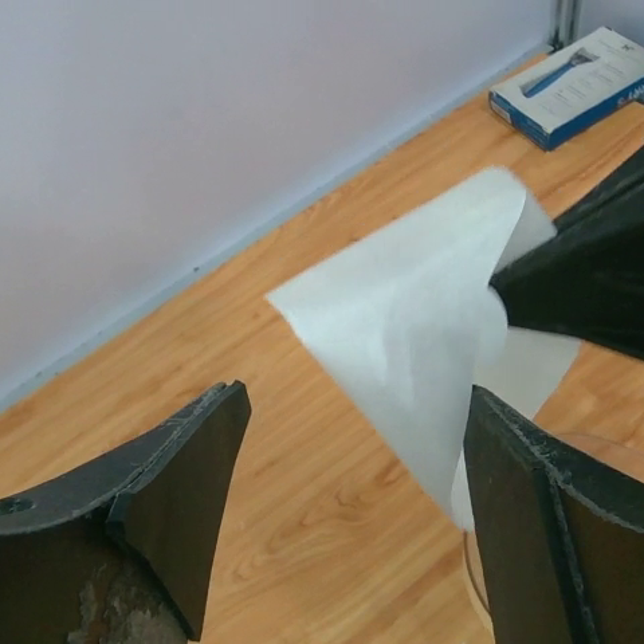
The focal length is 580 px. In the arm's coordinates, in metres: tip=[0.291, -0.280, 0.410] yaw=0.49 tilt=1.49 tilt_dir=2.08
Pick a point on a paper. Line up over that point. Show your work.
Paper: pixel (392, 309)
Going straight down, the gripper lands at: (452, 619)
Gap right in the image: about 0.012 m (as if seen from straight overhead; perspective puts the point's pixel left of the landing spot)
Gap up in the image: about 0.027 m
Image right, in the arm's axes = (cos(yaw), sin(yaw)) = (cos(0.49), sin(0.49)) = (0.882, 0.471)
Image up, in the arm's axes = (-sin(yaw), cos(yaw)) = (-0.471, 0.882)
Move = gap right * image right + gap up * image up = 0.012 * (0.882, 0.471) + 0.027 * (-0.471, 0.882) = (-0.002, 0.029) m
Target = tip + move = (0.291, -0.280) + (-0.002, 0.029) = (0.289, -0.251) m
Length of the move = sqrt((-0.002)^2 + 0.029^2) = 0.029 m
Lined up before the move (within 0.02 m)? 0.029 >= 0.02, so no
